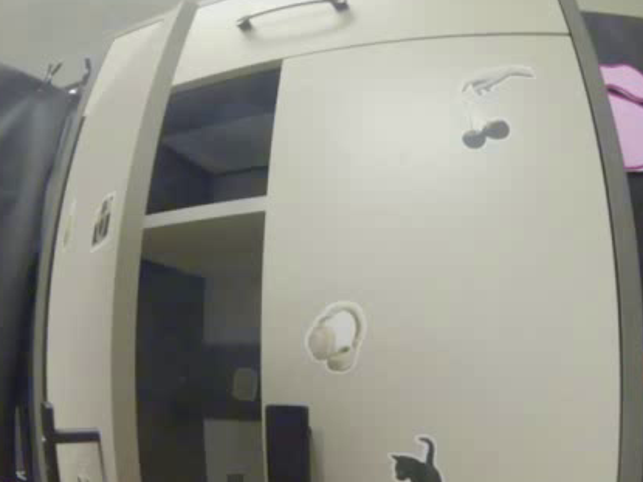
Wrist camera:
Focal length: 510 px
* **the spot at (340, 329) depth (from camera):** 329 mm
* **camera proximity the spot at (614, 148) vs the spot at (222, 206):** The spot at (614, 148)
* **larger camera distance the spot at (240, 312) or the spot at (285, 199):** The spot at (240, 312)
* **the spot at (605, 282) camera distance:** 277 mm
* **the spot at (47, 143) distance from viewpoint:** 894 mm
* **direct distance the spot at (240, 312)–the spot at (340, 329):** 423 mm
